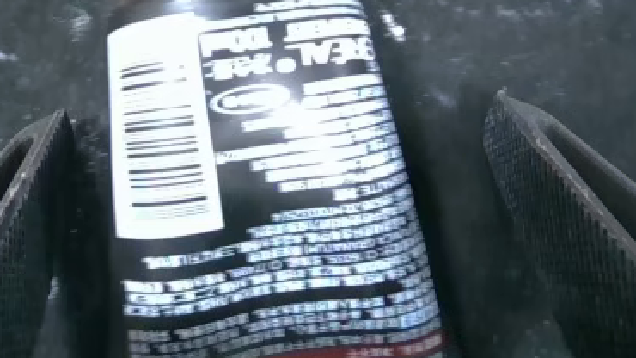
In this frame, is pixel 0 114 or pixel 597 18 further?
pixel 597 18

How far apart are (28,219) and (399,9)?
0.321 ft

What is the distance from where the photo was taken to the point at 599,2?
0.146 metres

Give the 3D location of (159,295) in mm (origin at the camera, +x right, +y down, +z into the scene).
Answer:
(-27, 20, 94)

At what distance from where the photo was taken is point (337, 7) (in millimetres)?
93

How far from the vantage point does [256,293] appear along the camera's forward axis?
0.097 m

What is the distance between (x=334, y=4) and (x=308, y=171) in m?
0.028

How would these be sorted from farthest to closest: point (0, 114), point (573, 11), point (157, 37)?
point (573, 11)
point (0, 114)
point (157, 37)

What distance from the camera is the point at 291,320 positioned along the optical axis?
10.0 cm

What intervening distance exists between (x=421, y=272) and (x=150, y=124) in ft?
0.186

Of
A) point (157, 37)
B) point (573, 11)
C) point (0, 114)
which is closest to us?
point (157, 37)

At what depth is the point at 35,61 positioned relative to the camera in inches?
4.78

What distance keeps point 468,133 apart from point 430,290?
0.140ft

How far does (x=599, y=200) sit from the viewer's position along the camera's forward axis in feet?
0.323

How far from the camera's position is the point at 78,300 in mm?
115

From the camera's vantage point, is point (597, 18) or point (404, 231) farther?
point (597, 18)

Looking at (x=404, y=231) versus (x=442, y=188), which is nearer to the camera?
(x=404, y=231)

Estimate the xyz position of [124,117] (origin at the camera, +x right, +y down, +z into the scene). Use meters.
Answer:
(-0.033, -0.010, 0.091)

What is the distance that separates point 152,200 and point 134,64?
0.023 metres

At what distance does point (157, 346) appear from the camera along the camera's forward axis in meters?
0.095

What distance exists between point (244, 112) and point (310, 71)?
0.50 inches

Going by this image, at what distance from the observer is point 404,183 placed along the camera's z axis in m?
0.107

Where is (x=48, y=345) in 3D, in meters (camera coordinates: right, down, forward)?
(-0.057, 0.035, 0.112)
